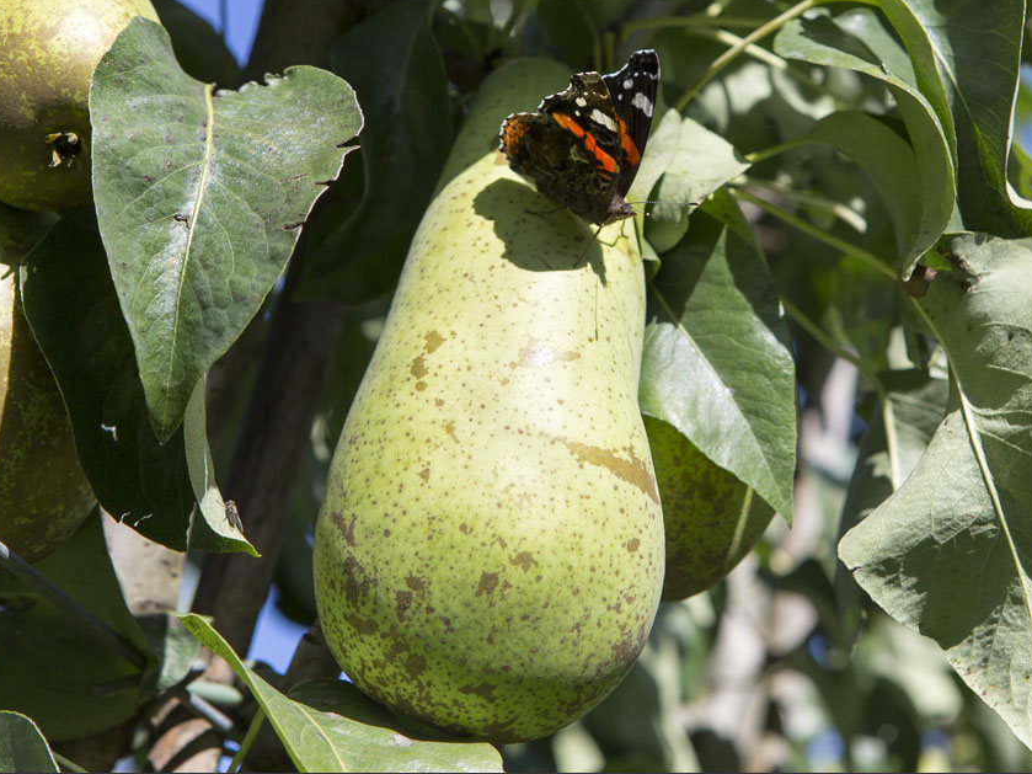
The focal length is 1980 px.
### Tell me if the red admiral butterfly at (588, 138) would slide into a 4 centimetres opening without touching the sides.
yep

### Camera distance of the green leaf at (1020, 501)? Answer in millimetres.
about 397 millimetres

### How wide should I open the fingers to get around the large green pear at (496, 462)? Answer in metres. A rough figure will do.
about 0.06 metres

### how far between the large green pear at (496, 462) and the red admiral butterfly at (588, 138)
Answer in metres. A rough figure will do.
about 0.07 metres

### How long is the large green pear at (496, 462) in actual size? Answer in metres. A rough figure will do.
about 0.12 metres

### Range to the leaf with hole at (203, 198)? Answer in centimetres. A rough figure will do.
about 36 centimetres

